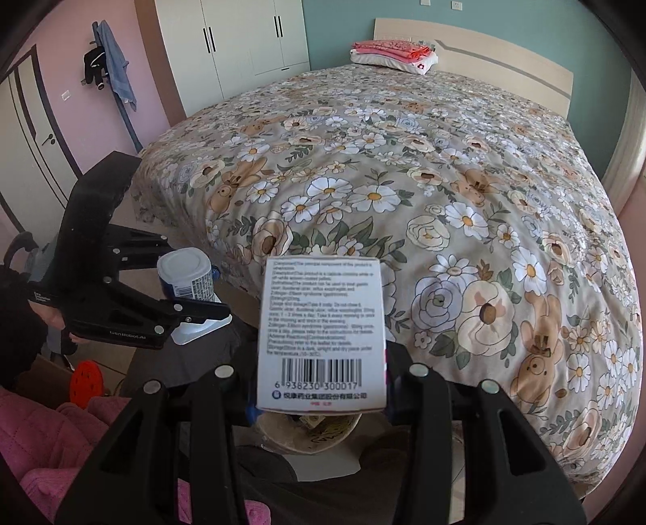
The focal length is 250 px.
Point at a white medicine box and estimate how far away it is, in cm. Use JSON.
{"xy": [320, 335], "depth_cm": 7.8}
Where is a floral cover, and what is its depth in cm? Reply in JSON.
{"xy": [424, 194], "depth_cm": 37.7}
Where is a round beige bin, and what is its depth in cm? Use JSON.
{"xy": [311, 434], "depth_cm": 52.0}
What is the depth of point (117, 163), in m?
0.115
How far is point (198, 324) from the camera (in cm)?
19.0
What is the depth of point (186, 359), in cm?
36.2
